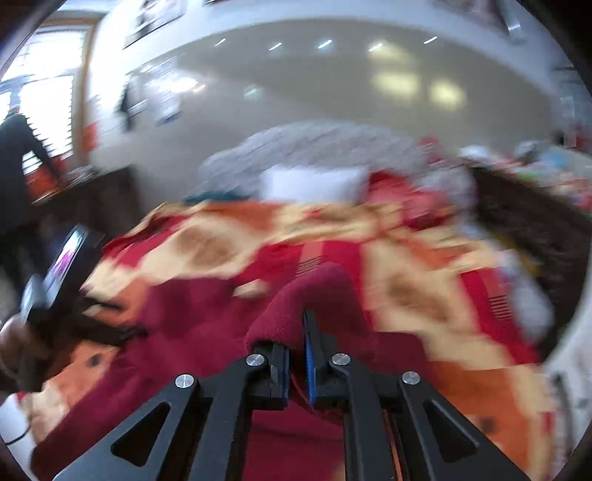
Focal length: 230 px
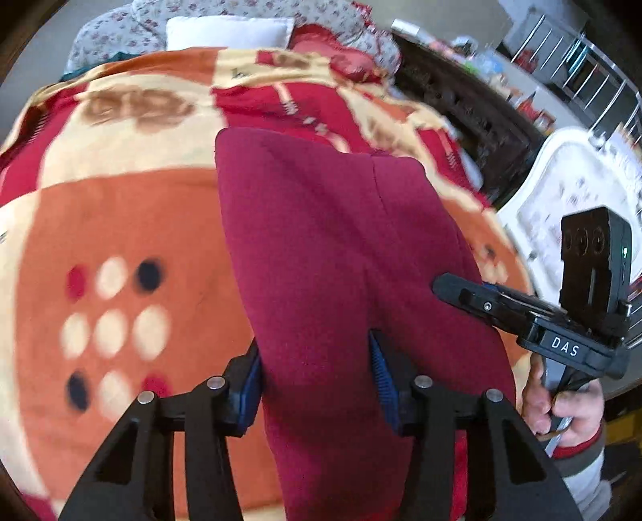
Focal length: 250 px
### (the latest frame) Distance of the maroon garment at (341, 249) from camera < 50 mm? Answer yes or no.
no

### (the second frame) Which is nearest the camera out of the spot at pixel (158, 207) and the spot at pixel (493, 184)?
spot at pixel (158, 207)

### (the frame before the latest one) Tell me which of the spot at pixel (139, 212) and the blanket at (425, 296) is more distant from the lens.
spot at pixel (139, 212)

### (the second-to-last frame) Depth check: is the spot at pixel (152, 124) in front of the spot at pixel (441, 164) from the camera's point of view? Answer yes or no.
no

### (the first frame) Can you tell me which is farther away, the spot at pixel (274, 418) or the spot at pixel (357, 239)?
spot at pixel (357, 239)

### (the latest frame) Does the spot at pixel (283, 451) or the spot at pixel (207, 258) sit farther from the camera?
spot at pixel (207, 258)

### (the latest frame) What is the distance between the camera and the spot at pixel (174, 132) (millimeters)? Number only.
210

